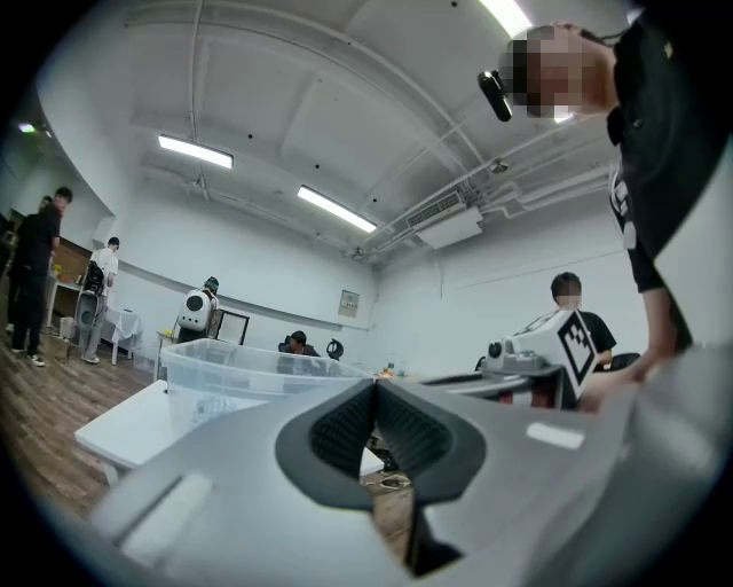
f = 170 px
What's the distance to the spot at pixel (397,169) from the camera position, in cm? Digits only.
209.2
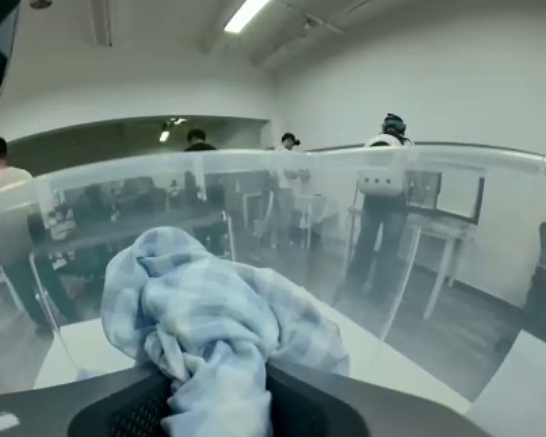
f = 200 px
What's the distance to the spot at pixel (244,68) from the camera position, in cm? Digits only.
340.6
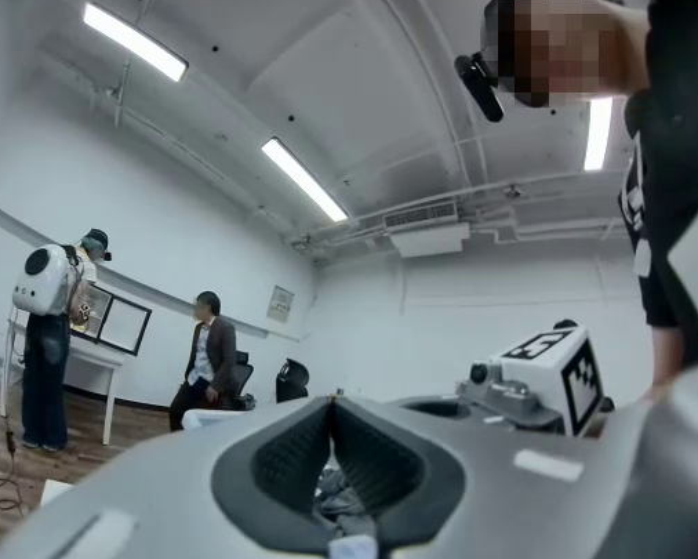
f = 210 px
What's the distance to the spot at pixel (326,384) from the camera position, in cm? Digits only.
294.0
